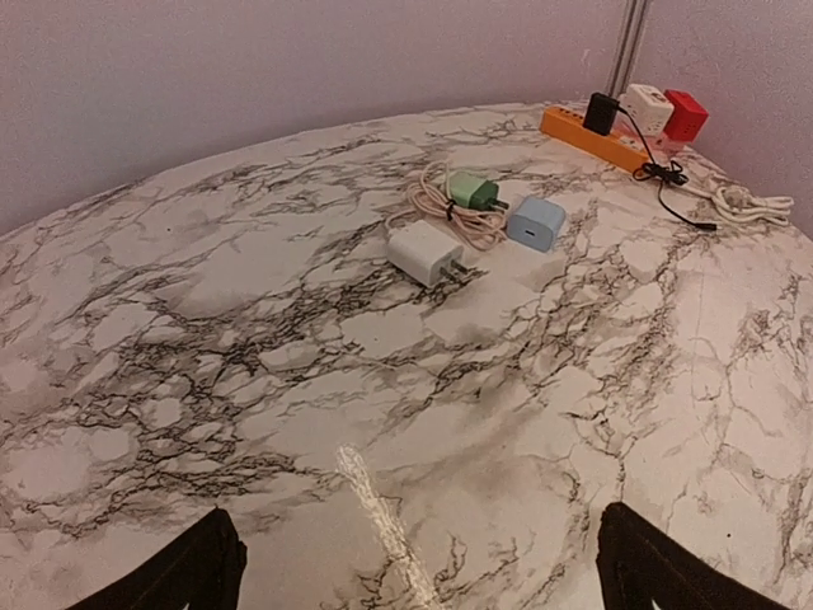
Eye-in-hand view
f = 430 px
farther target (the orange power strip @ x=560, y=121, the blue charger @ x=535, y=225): orange power strip
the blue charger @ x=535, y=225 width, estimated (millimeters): 42
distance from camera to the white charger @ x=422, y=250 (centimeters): 31
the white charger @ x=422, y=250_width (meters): 0.05
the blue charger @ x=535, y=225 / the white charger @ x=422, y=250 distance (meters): 0.11
